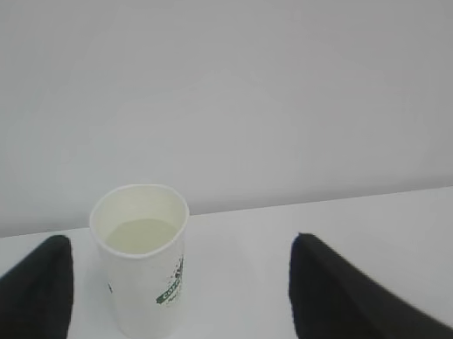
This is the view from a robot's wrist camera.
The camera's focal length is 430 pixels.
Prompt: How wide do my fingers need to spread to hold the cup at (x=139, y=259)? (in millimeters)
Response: 67 mm

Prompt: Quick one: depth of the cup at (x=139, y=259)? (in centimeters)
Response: 30.5 cm

